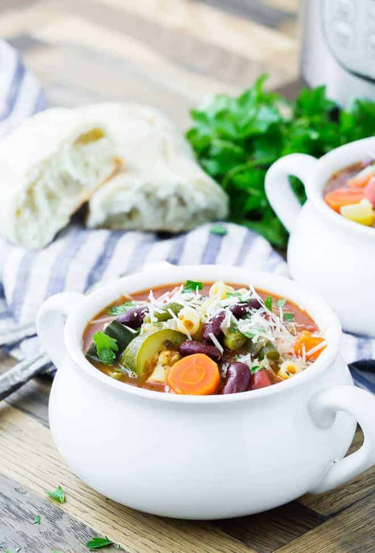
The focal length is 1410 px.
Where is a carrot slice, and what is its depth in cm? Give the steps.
Pixel: (194, 375)
Edges: (167, 377), (219, 374)
Span in pixels = √((219 - 167)² + (377 - 374)²) = 52 px
True span ≈ 2.2 cm
Distance from the camera = focal length · true span / span in pixels = 1410 · 2.2 / 52 = 59.7 cm
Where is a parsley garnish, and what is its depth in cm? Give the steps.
Pixel: (105, 347)
Edges: (99, 330), (112, 364)
Span in pixels = √((112 - 99)² + (364 - 330)²) = 36 px
True span ≈ 1.6 cm
Distance from the camera = focal length · true span / span in pixels = 1410 · 1.6 / 36 = 62.7 cm
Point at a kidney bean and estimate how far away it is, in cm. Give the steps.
Pixel: (199, 349)
Edges: (179, 346), (221, 354)
Span in pixels = √((221 - 179)² + (354 - 346)²) = 43 px
True span ≈ 1.8 cm
Distance from the camera = focal length · true span / span in pixels = 1410 · 1.8 / 43 = 59.0 cm
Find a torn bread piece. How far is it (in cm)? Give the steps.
Pixel: (153, 176)
Edges: (107, 104), (186, 229)
Span in pixels = √((186 - 107)² + (229 - 104)²) = 148 px
True span ≈ 9.5 cm
Distance from the camera = focal length · true span / span in pixels = 1410 · 9.5 / 148 = 90.5 cm
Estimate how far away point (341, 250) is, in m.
0.754
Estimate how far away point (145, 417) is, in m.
0.593
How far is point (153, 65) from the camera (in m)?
1.207
